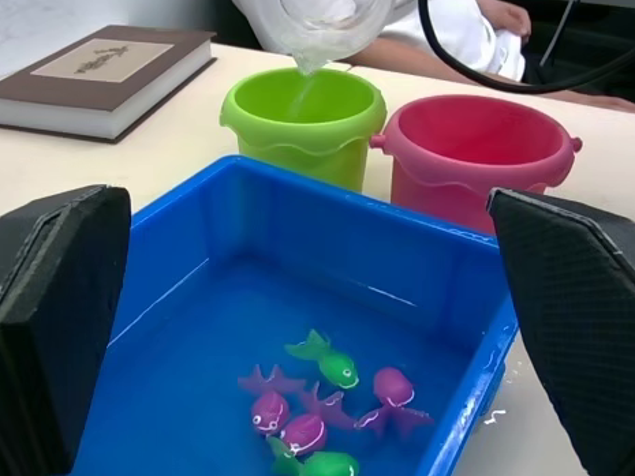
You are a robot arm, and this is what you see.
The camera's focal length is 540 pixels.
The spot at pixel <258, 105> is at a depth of 38.8 centimetres.
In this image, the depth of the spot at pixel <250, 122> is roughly 32.8 centimetres.
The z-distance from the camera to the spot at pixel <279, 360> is 28.4 centimetres.
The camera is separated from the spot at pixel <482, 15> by 93.5 centimetres.
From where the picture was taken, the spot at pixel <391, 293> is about 30.3 centimetres away.
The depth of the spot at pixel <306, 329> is 30.5 centimetres.
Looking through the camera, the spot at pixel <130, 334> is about 28.7 centimetres away.
